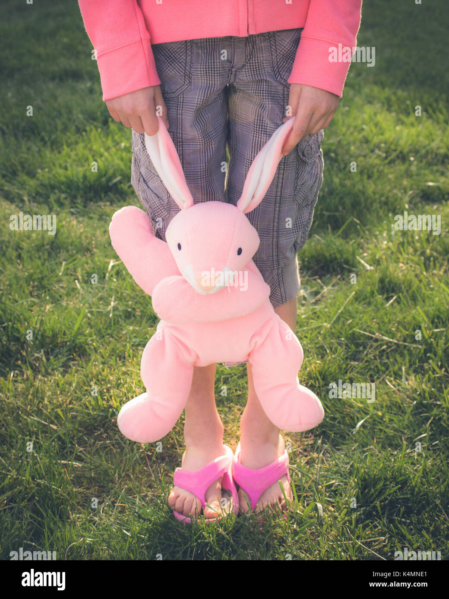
Q1. With the gripper opened to 0.04 m, will the pink sandal located at x=206, y=481 fit between the fingers?
A1. No.

Q2. Let's figure out how wide the plaid shorts is. A rough figure will do.
A2. Approx. 0.3 m.

Q3. Determine the length of the pink plush bunny. A rough figure will do.
A3. Approx. 0.5 m.

